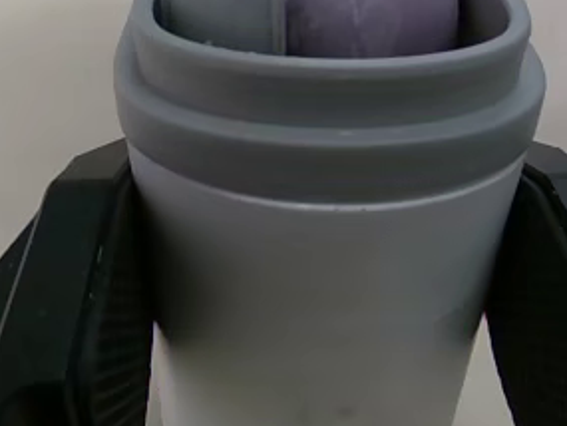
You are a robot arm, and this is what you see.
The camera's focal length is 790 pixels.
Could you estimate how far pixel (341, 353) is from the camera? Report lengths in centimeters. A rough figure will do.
8 centimeters.
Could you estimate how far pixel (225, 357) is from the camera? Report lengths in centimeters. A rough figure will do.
8 centimeters.
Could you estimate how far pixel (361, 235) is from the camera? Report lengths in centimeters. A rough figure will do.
7 centimeters.
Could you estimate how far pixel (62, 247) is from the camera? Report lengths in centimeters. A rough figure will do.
7 centimeters.
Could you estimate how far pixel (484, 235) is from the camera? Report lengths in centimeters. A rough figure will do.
8 centimeters.
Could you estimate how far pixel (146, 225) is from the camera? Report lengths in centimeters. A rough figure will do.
8 centimeters.
